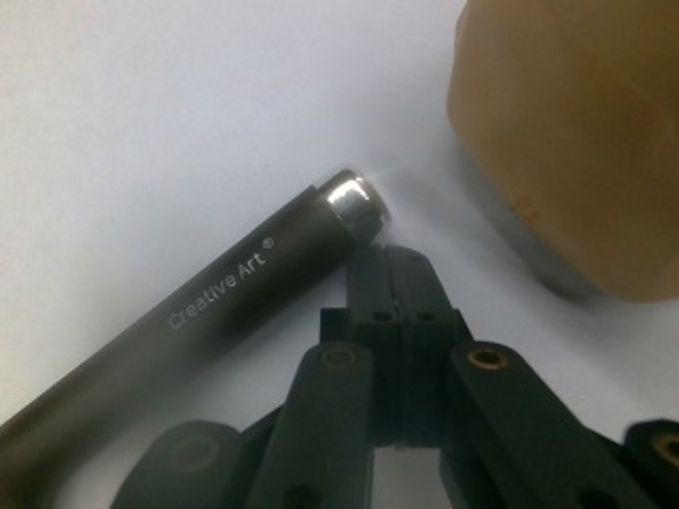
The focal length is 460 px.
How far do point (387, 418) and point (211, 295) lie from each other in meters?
0.050

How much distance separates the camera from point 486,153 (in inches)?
3.86

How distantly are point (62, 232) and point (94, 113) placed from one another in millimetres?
36

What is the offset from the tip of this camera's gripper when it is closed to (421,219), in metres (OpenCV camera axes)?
(0.011, -0.015, 0.003)

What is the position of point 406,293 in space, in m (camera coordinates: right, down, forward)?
(0.012, 0.007, 0.081)

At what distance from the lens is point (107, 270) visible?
12.4 centimetres

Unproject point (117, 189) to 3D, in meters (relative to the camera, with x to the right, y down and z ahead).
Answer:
(-0.062, -0.018, 0.129)

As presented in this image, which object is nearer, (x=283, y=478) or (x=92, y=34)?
(x=283, y=478)

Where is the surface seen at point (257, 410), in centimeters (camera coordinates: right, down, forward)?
(-2.0, 3.8, 11.1)

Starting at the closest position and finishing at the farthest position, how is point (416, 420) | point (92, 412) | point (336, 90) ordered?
1. point (416, 420)
2. point (92, 412)
3. point (336, 90)

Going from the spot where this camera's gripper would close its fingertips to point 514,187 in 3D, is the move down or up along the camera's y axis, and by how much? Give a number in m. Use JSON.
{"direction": "up", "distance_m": 0.020}

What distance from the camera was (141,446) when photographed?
11.3 cm

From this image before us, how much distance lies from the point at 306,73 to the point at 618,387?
0.363 feet

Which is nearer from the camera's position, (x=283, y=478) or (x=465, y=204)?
(x=283, y=478)

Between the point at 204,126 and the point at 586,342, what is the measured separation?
0.112 m

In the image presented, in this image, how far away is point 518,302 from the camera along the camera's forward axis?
0.355 ft

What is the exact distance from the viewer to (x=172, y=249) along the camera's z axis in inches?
4.84

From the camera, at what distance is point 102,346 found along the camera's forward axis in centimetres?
12.0

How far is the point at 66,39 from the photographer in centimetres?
14.2

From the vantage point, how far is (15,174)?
0.441 feet

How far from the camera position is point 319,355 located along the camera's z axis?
0.071 metres

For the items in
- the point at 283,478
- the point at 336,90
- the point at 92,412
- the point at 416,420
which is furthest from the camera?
the point at 336,90

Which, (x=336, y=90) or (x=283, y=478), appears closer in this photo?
(x=283, y=478)

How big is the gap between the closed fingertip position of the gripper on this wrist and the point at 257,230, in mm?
32

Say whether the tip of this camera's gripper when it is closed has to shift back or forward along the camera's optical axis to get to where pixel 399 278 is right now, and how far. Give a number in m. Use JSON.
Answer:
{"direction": "back", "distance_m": 0.027}

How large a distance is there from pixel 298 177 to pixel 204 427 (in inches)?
2.99

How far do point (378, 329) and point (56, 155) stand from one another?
0.114m
